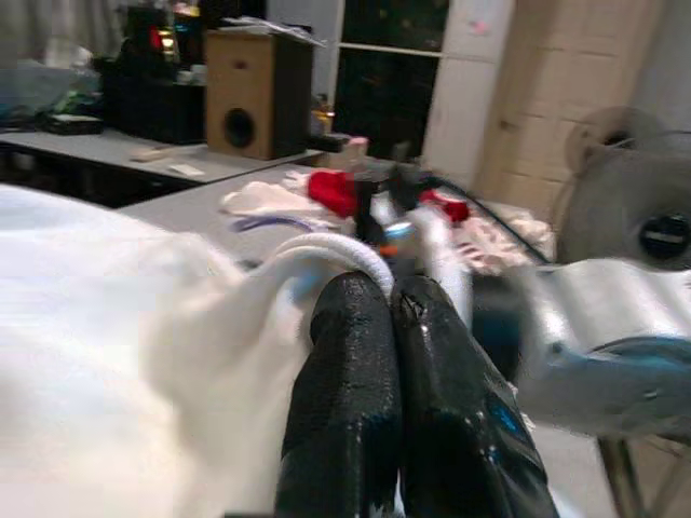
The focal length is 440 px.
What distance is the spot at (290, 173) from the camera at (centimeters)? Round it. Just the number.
104

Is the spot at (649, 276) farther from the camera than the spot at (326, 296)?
yep

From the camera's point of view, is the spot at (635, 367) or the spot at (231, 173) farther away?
spot at (231, 173)

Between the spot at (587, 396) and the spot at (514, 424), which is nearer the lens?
spot at (514, 424)

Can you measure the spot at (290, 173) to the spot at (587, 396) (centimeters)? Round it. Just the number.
95

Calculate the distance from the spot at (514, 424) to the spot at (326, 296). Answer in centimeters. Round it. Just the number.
4

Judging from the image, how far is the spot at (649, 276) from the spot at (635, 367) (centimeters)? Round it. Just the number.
4

